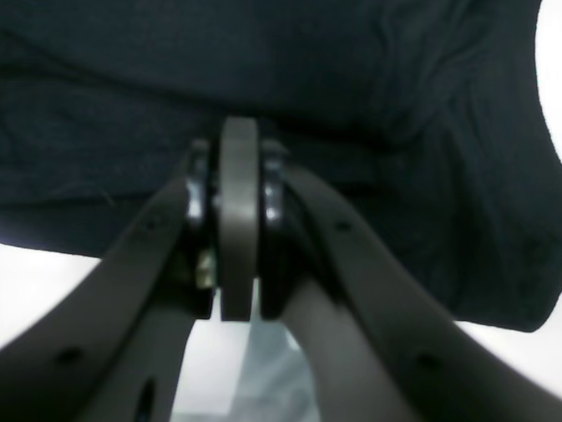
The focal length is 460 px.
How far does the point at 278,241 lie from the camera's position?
9.6 centimetres

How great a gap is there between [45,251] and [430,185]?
0.169 m

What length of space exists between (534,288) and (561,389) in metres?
0.042

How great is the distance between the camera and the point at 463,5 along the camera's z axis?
0.175 meters

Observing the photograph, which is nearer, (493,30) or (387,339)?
(387,339)

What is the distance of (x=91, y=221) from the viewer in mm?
198

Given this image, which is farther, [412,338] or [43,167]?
[43,167]

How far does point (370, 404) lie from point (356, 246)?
27 millimetres

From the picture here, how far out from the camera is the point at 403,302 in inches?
2.75

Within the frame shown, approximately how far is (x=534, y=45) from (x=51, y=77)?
0.196m

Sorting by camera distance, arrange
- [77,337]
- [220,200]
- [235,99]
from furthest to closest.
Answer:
[235,99] > [220,200] > [77,337]

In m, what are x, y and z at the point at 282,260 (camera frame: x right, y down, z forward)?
(0.000, 0.010, 0.098)

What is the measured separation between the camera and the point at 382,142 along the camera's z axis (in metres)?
0.177

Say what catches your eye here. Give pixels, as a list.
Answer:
- shirt [245, 17]

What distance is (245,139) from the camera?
10.6cm

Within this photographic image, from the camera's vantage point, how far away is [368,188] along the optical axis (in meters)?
0.172

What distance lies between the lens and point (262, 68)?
0.557 ft

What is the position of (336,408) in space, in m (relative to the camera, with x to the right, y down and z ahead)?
(0.009, 0.032, 0.076)
